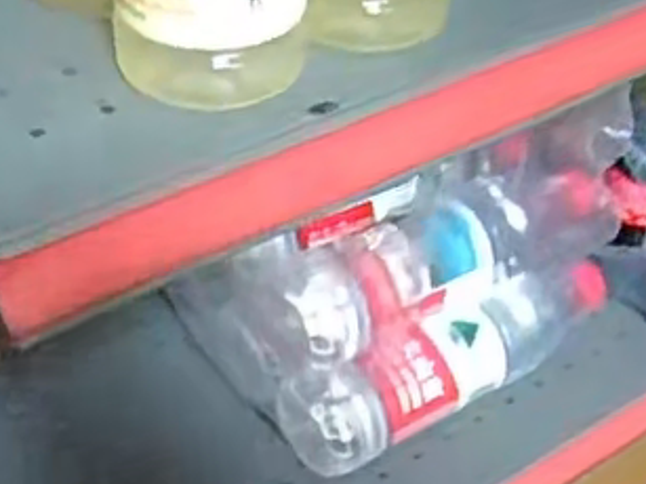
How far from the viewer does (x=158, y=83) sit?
1.351ft

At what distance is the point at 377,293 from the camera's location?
65.3 cm

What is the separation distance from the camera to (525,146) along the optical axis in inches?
26.92

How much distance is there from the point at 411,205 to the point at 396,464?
0.152m

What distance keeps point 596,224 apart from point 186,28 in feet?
1.391

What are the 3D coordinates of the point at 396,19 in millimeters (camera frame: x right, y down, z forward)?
(27, -80, 446)

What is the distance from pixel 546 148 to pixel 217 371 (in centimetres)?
22.6

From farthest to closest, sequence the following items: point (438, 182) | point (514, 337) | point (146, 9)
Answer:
point (514, 337) → point (438, 182) → point (146, 9)

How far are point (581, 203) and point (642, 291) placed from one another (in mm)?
82

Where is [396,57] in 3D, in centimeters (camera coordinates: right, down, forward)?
(2.7, -6.6, 44.2)

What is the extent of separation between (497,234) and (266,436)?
0.571ft

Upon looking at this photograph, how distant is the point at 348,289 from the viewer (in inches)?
25.58

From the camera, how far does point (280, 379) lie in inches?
26.46

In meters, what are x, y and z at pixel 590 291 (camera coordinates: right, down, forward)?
(0.169, 0.031, 0.764)

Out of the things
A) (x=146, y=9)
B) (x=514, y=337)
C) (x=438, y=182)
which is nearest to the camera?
(x=146, y=9)

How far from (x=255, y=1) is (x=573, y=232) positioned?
15.78 inches

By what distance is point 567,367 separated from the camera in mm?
761

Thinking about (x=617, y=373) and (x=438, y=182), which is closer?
(x=438, y=182)

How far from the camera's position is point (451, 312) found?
69.8 cm

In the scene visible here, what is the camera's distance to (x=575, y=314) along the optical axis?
2.497 ft

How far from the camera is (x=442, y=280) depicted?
67.9 cm

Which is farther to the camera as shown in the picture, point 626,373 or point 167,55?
point 626,373

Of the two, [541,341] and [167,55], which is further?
[541,341]
